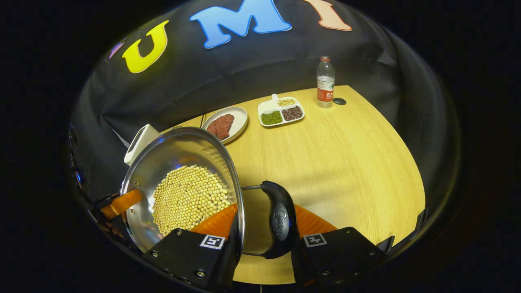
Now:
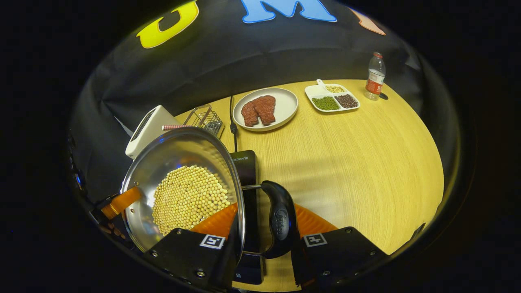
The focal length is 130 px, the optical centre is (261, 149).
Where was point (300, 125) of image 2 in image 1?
[246, 140]
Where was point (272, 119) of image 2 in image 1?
[225, 135]
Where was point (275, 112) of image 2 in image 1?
[230, 129]
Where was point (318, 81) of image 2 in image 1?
[273, 96]
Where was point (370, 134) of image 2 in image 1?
[308, 142]
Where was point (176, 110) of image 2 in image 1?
[161, 128]
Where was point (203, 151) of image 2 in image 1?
moved
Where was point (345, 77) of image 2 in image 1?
[302, 87]
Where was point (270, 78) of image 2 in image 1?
[233, 97]
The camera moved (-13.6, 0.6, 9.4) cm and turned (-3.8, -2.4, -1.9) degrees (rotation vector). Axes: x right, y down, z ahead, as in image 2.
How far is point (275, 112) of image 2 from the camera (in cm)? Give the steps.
Same point in image 1: (230, 129)
Lens distortion: too large to triangulate
Depth ≈ 38.3 cm
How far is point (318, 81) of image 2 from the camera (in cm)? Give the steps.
Same point in image 1: (273, 96)
Lens distortion: too large to triangulate
Depth ≈ 40.2 cm
